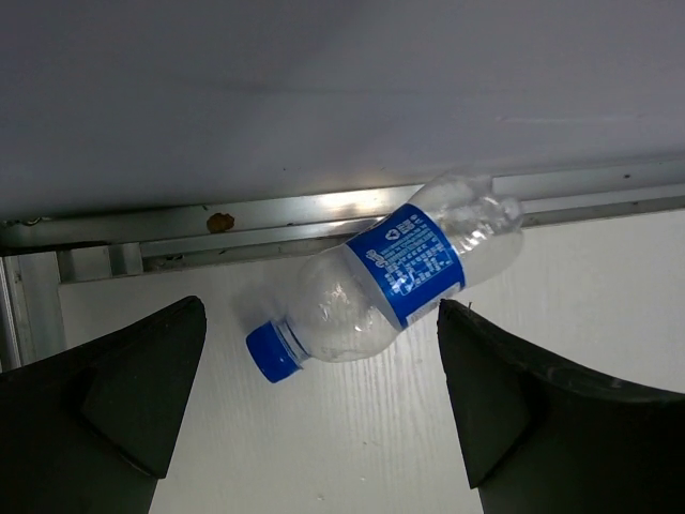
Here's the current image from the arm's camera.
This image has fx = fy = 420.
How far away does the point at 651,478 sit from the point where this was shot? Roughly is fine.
2 in.
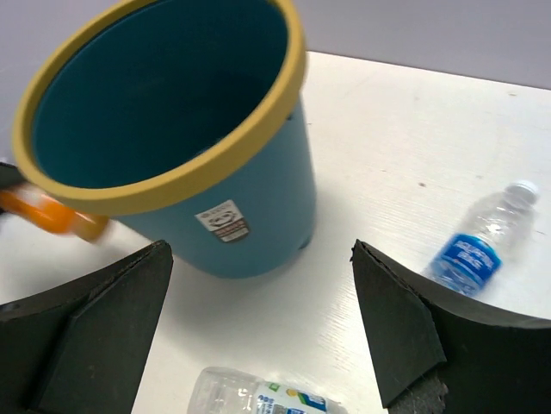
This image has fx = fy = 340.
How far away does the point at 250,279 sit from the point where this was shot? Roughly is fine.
18 in.
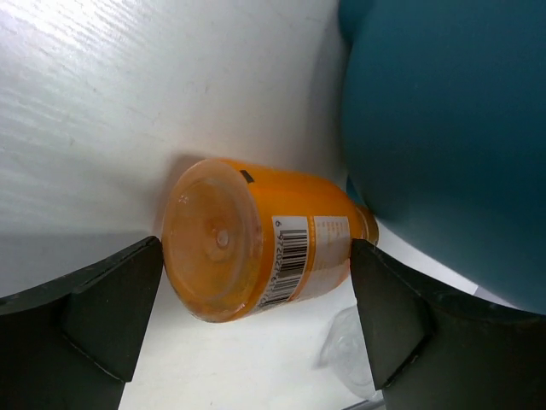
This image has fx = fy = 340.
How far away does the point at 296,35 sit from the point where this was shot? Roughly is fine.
6 in.
